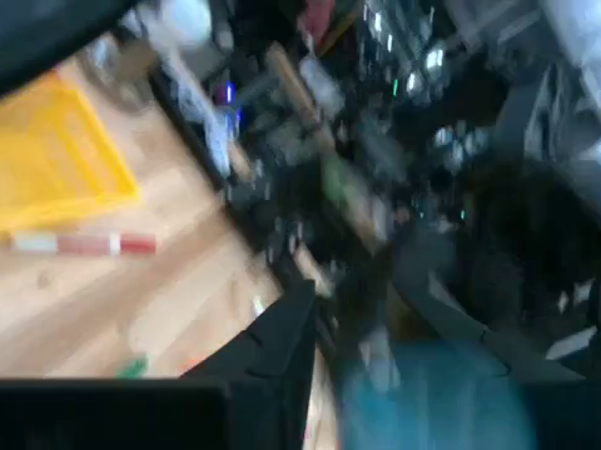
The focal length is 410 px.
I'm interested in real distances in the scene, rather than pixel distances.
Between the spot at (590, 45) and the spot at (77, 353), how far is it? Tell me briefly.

About 461.2 centimetres apart.

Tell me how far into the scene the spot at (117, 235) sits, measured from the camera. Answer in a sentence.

It's roughly 38.9 centimetres from the lens.

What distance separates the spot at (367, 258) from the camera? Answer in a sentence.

It's roughly 17.9 centimetres from the lens.

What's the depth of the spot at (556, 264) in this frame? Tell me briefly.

Roughly 16.6 centimetres.

